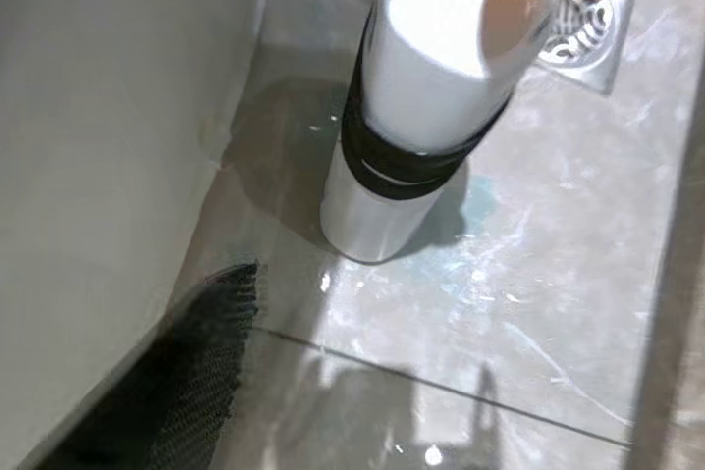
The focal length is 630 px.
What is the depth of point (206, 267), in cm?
39.1
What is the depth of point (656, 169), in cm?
46.5
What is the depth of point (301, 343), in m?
0.39
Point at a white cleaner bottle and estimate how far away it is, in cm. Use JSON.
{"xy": [458, 20], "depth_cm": 17.8}
